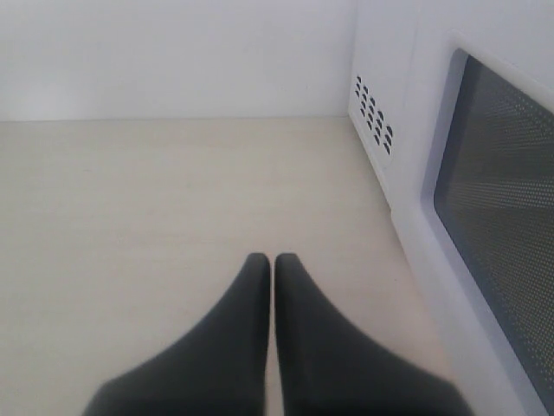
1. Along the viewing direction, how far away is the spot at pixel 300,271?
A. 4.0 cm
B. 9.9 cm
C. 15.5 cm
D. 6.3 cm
B
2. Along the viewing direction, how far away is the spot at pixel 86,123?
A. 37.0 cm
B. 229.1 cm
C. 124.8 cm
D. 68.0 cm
D
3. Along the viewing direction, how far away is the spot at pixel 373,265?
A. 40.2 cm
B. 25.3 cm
A
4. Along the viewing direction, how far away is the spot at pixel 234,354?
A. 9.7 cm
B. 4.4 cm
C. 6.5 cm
C
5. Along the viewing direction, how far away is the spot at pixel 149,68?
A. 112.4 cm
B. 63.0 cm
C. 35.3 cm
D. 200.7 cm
B
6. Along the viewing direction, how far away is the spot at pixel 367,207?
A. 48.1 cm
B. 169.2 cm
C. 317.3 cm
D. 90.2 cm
A
